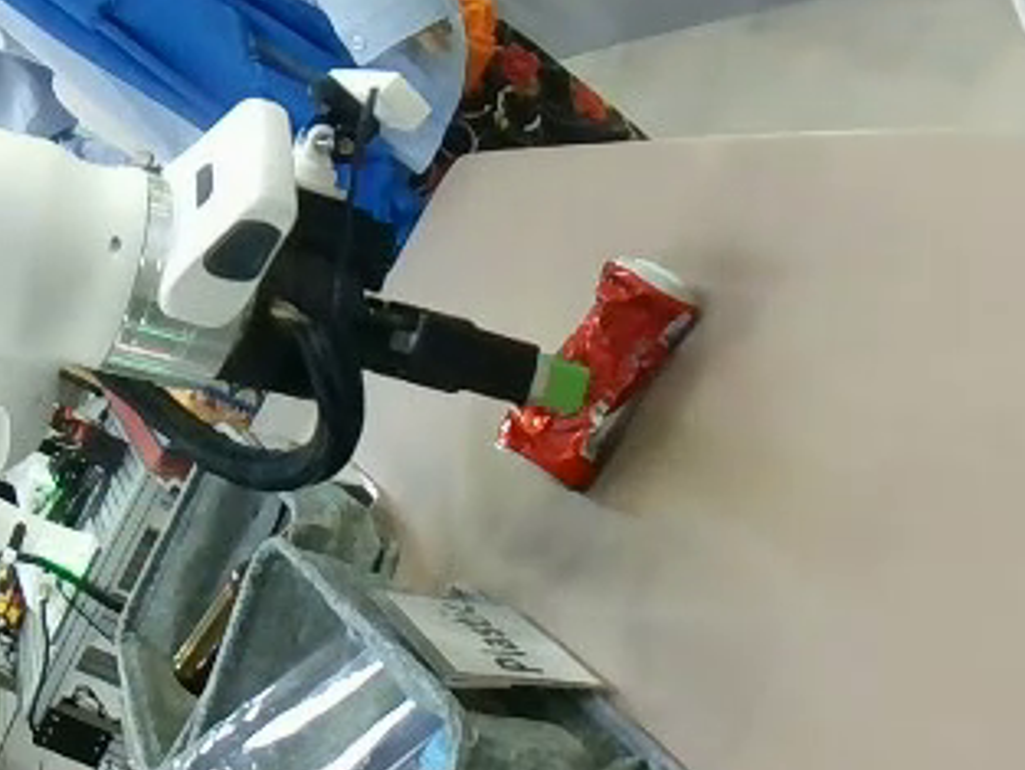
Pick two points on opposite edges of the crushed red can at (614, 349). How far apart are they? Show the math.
Real size ≈ 12.0 cm
Edge pixels: (541, 464), (665, 271)
Apparent size = √((665 − 541)² + (464 − 271)²) = 229 px
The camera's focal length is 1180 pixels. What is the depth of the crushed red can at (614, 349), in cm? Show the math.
Distance from the camera = focal length × real size ÷ apparent size = 1180 × 12.0 ÷ 229 = 61.8 cm
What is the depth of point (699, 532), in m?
0.524
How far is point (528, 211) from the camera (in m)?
0.846
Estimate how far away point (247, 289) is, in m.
0.461
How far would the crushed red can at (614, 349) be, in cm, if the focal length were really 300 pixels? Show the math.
Distance from the camera = focal length × real size ÷ apparent size = 300 × 12.0 ÷ 229 = 15.7 cm
